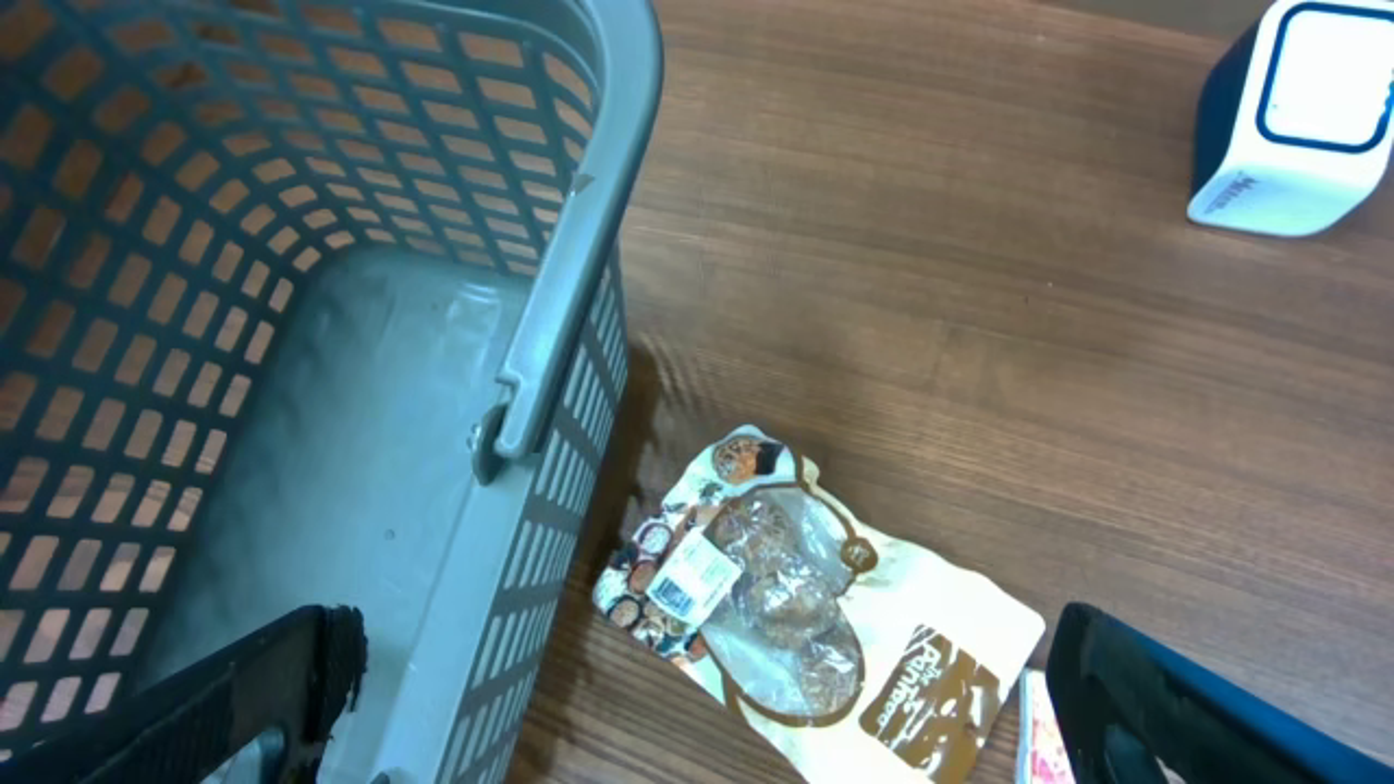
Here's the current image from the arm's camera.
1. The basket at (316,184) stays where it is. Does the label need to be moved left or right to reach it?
left
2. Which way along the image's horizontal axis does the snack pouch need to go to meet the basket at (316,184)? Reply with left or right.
left
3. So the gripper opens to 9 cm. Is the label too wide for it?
no
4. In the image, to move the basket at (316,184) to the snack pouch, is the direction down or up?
down
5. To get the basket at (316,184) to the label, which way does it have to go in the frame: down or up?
down
